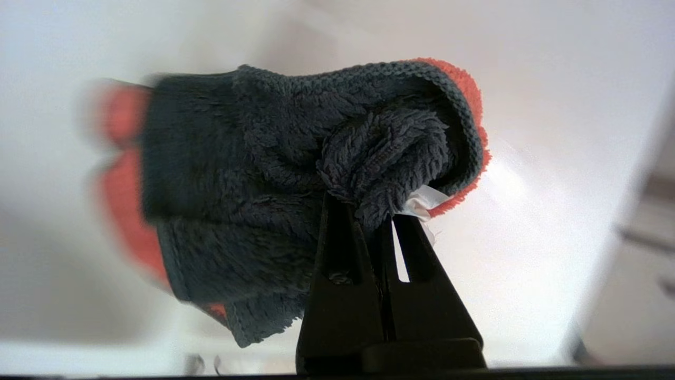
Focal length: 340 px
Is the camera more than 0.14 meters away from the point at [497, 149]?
yes

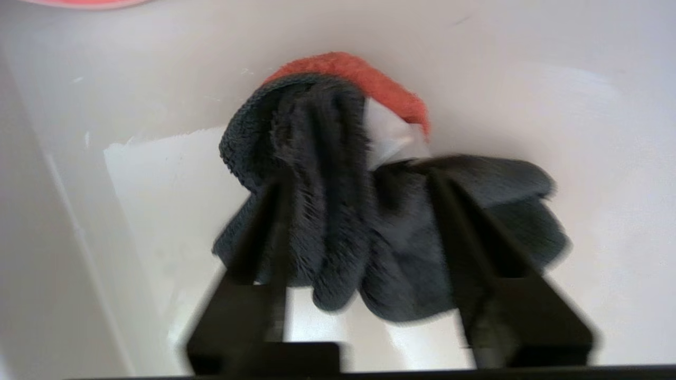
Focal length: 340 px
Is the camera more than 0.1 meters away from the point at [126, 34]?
yes

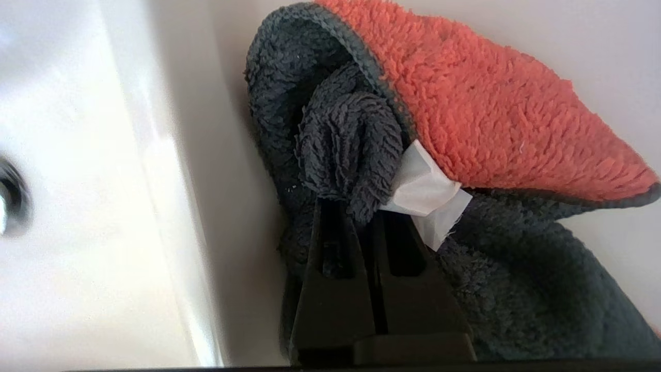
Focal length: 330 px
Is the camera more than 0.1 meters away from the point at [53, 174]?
yes

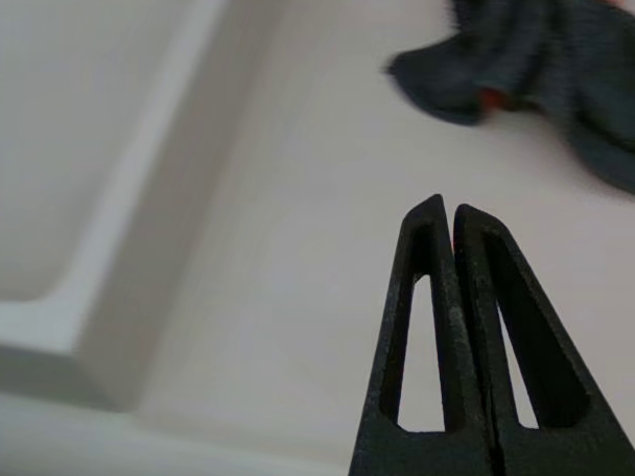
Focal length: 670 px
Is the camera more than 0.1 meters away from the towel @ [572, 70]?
yes

